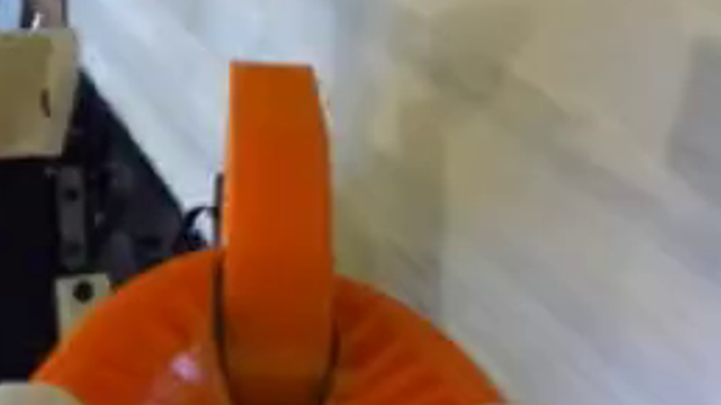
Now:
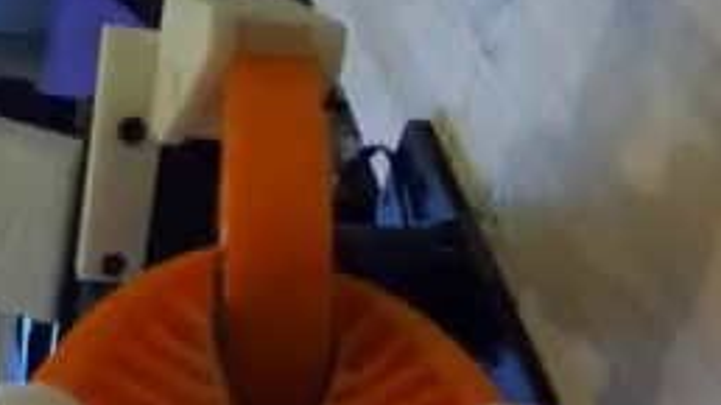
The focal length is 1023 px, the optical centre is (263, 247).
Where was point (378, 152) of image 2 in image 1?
[202, 211]
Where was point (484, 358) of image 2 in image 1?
hidden
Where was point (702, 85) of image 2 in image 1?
[404, 46]
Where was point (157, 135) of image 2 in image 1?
out of view
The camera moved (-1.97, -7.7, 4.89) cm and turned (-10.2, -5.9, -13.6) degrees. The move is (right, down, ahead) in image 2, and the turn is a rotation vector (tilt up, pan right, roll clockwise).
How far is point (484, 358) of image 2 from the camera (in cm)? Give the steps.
In image 1: hidden, so can't triangulate
Depth ≈ 44.9 cm
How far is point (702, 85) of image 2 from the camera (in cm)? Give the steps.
In image 1: (404, 46)
Lens distortion: small
Corrected for the turn = (404, 46) rotated by (10.2, 5.9, 13.6) degrees = (592, -102)
Disparity in y = -102 − 85 = -187 px
Pixels from centre = -102 − 247 = -349 px
Depth = (focal length × move down − pixels from centre × move ahead) ÷ disparity = (1023 × (-7.7) − (-349) × 4.89) ÷ (-187) = (-7877.1 − (-1706.61)) ÷ (-187) = -6170.49 ÷ (-187) = 33.0 cm
